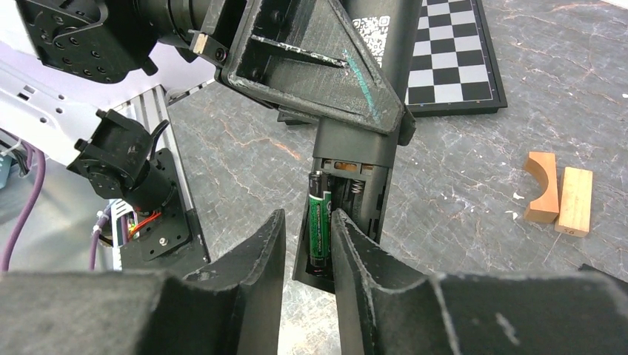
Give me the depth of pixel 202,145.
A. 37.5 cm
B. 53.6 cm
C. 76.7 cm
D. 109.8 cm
B
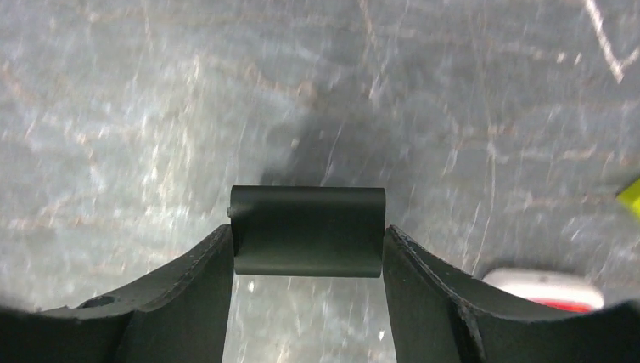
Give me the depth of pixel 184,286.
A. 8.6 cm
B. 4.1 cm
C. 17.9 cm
A
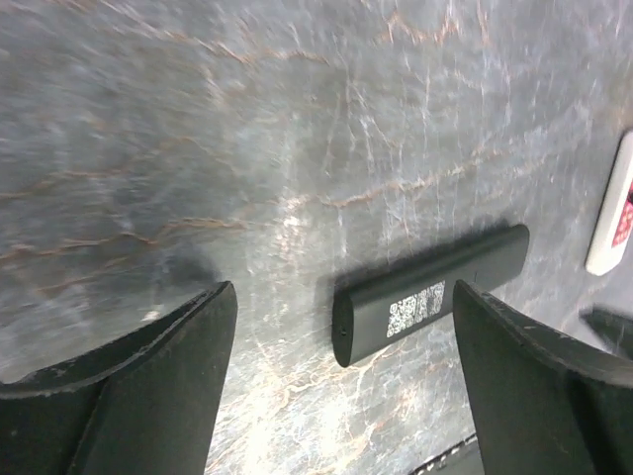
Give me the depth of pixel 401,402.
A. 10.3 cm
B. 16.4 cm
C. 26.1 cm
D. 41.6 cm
C
